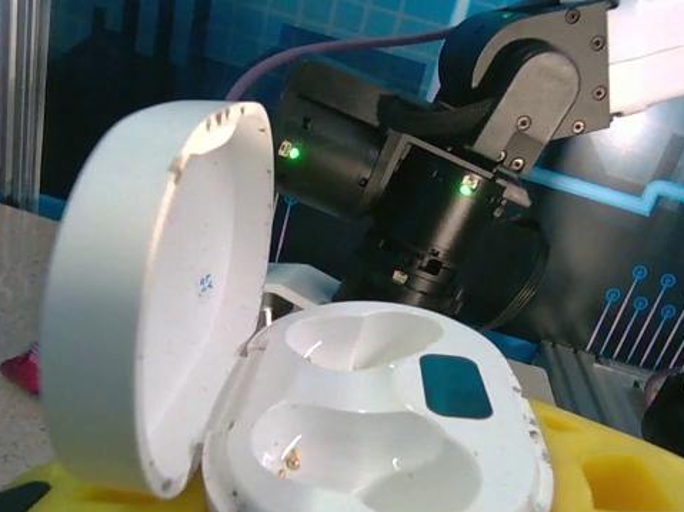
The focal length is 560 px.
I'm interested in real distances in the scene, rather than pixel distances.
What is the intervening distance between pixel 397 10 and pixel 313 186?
1.411ft

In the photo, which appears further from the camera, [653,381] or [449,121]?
[653,381]

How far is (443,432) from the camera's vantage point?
0.06 meters

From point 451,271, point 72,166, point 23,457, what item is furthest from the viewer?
point 72,166

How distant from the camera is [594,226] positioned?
65.5 cm

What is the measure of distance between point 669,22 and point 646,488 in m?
0.25

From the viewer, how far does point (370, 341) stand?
8.3 centimetres

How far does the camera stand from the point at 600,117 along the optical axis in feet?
0.82

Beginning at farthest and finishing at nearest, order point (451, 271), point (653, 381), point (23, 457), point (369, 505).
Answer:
point (653, 381) > point (23, 457) > point (451, 271) > point (369, 505)

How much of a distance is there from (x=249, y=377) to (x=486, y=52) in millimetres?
205

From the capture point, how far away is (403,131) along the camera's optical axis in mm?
255

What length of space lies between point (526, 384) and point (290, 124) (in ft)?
1.57

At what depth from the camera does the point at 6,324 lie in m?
0.51

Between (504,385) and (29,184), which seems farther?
(29,184)

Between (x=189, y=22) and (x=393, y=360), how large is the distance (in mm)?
671

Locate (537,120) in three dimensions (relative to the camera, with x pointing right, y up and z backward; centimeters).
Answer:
(8.6, 5.9, -23.7)

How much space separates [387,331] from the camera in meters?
0.08

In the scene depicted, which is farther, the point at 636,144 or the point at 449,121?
the point at 636,144

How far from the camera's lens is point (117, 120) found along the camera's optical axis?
0.72 meters

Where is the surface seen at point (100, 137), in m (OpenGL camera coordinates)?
(-0.314, 0.155, -0.730)

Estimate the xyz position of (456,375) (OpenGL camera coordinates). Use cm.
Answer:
(1.5, -1.6, -7.3)

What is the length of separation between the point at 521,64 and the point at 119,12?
596 millimetres

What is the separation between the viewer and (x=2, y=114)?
70.1cm
